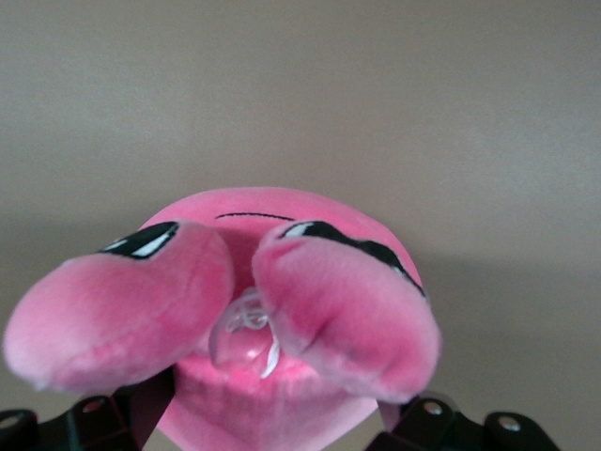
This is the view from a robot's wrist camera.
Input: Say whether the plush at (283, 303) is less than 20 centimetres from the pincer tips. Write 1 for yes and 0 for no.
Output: 1
